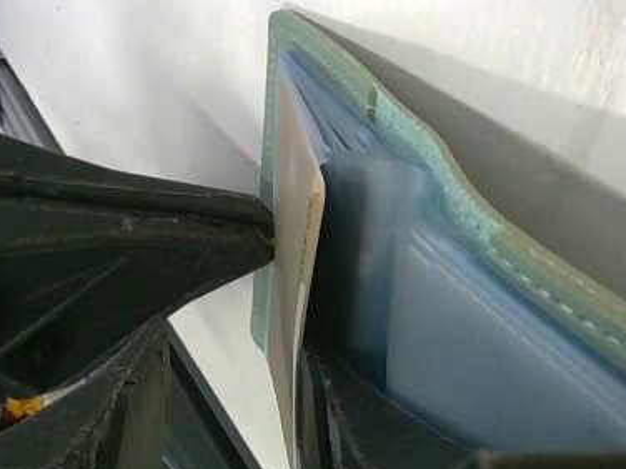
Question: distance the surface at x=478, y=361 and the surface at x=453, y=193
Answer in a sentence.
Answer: The 3D distance between the surface at x=478, y=361 and the surface at x=453, y=193 comes to 1.1 inches.

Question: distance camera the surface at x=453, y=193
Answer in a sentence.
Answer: The depth of the surface at x=453, y=193 is 4.3 inches.

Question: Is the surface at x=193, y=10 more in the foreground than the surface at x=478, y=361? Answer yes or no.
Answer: No.

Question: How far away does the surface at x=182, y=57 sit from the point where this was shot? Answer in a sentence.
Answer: The distance from the camera to the surface at x=182, y=57 is 8.5 inches.

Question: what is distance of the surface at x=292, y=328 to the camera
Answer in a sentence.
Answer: The range from the camera to the surface at x=292, y=328 is 5.8 inches.

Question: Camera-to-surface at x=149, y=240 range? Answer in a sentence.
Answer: From the lens, the surface at x=149, y=240 is about 6.1 inches away.

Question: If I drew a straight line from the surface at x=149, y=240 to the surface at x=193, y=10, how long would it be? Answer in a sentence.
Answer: From the surface at x=149, y=240 to the surface at x=193, y=10 it is 3.3 inches.

